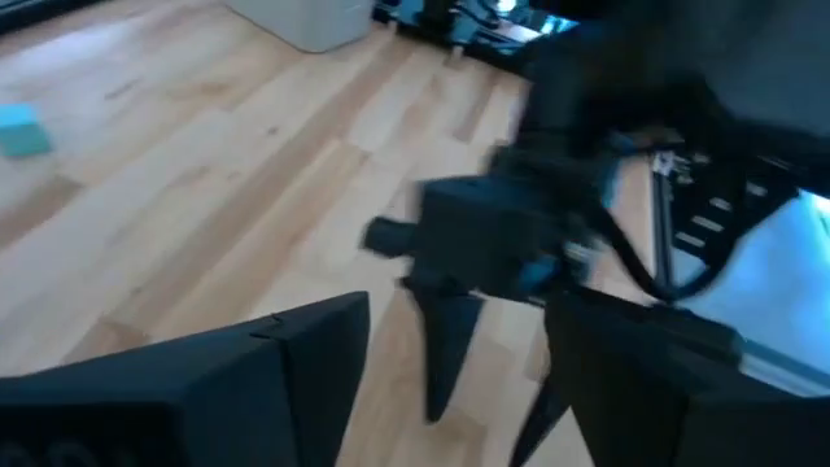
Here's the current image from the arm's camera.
| the blue block approach depth from the jaw tips | 10in. |
| fingertip-to-blue block lateral offset | 13in to the left. |
